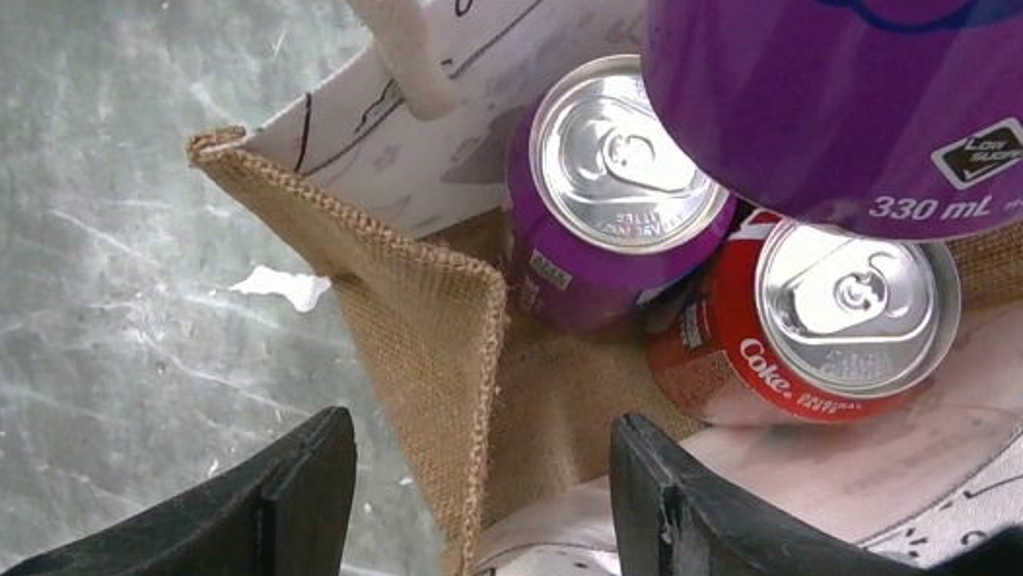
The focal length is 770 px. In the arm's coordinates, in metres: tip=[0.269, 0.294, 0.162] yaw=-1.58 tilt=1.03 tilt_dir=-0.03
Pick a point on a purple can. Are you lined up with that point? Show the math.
Purple can: at (623, 183)
Going straight down, the gripper lands at: (494, 419)
Offset right in the image ~ 0.032 m
Offset up in the image ~ 0.062 m
Image right, in the arm's axes = (cos(yaw), sin(yaw)) = (cos(-1.58), sin(-1.58)) = (-0.009, -1.000)
Image up, in the arm's axes = (-sin(yaw), cos(yaw)) = (1.000, -0.009)
Move = offset right * image right + offset up * image up = 0.032 * (-0.009, -1.000) + 0.062 * (1.000, -0.009) = (0.062, -0.033) m
New position = tip + move = (0.269, 0.294) + (0.062, -0.033) = (0.331, 0.261) m
Distance to move = sqrt(0.062**2 + (-0.033)**2) = 0.070 m
Lined up (within 0.02 m)? 0.070 >= 0.02, so no
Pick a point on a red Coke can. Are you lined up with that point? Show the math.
Red Coke can: at (827, 320)
Going straight down, the gripper lands at: (494, 419)
Offset right in the image ~ 0.084 m
Offset up in the image ~ 0.027 m
Image right, in the arm's axes = (cos(yaw), sin(yaw)) = (cos(-1.58), sin(-1.58)) = (-0.009, -1.000)
Image up, in the arm's axes = (-sin(yaw), cos(yaw)) = (1.000, -0.009)
Move = offset right * image right + offset up * image up = 0.084 * (-0.009, -1.000) + 0.027 * (1.000, -0.009) = (0.026, -0.084) m
New position = tip + move = (0.269, 0.294) + (0.026, -0.084) = (0.295, 0.210) m
Distance to move = sqrt(0.026**2 + (-0.084)**2) = 0.088 m
Lined up (within 0.02 m)? 0.088 >= 0.02, so no
